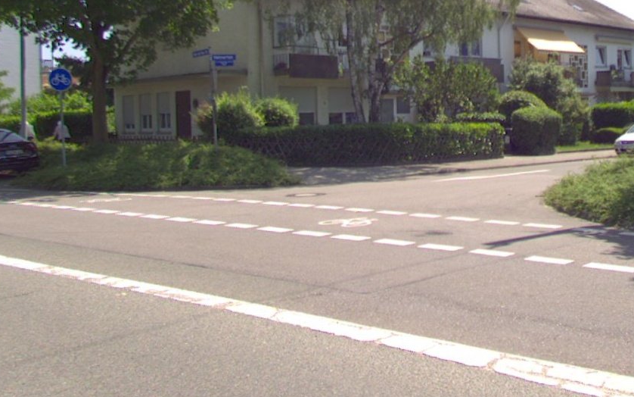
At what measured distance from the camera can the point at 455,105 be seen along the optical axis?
28911 mm

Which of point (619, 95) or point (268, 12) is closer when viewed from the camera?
point (268, 12)

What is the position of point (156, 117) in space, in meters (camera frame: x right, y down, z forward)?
(-7.08, -3.57, 35.03)

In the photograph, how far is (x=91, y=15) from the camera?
69.3 feet

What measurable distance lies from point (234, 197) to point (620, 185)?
8.46 meters

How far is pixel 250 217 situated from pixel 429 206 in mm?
3192

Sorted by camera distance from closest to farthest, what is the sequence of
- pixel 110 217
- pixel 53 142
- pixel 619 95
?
1. pixel 110 217
2. pixel 53 142
3. pixel 619 95

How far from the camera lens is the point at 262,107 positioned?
2746cm

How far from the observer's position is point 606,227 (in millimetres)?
10428

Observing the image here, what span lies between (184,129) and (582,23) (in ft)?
77.7

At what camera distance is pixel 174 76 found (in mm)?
33326

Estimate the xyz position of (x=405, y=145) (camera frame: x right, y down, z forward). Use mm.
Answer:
(2912, -1660, 24588)

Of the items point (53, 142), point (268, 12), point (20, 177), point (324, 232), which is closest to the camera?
point (324, 232)

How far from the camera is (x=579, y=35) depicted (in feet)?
138

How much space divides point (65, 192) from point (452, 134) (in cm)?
1256

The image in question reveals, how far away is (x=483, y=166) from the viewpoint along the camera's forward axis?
997 inches

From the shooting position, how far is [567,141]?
108 feet

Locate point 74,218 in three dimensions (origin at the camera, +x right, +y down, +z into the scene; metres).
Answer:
(-3.84, 0.27, 13.00)

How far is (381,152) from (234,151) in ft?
15.5

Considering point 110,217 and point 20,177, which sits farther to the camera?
point 20,177

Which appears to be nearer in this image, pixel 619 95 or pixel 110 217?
pixel 110 217

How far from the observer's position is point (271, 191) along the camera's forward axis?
18.7m

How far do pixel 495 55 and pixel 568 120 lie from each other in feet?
19.5
